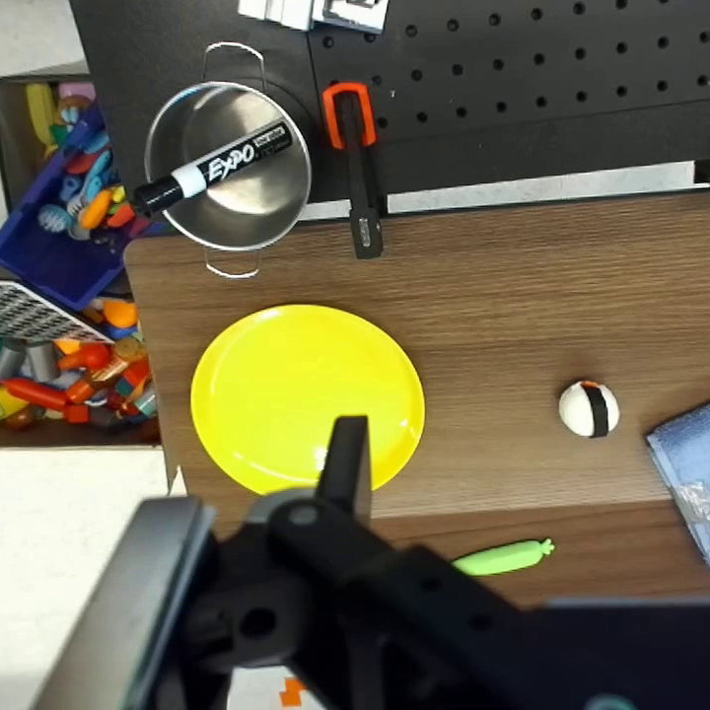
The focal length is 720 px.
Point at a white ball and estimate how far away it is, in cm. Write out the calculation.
Pixel: (577, 405)
Edge pixels: (559, 409), (618, 409)
Size in the image = 618 - 559 = 59 px
Real size ≈ 4.7 cm
Distance from the camera = focal length × real size / size in the image = 720 × 4.7 / 59 = 57.4 cm
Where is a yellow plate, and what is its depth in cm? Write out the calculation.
Pixel: (301, 366)
Edge pixels: (192, 403), (422, 392)
Size in the image = √((422 - 192)² + (403 - 392)²) = 230 px
Real size ≈ 18.6 cm
Distance from the camera = focal length × real size / size in the image = 720 × 18.6 / 230 = 58.2 cm
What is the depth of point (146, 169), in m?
0.460
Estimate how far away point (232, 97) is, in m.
0.466
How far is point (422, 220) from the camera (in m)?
0.535
